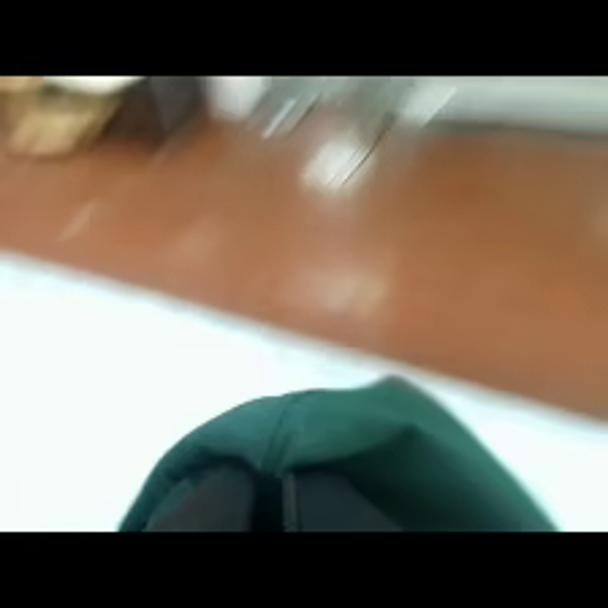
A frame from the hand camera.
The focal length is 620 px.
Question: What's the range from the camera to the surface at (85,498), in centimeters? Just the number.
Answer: 59.8

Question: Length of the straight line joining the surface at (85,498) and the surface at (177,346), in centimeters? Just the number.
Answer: 19.8

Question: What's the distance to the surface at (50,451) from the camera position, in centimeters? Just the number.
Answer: 63.6

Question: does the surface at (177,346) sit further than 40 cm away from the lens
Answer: Yes.

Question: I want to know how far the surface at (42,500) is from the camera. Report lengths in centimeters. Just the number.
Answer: 60.1

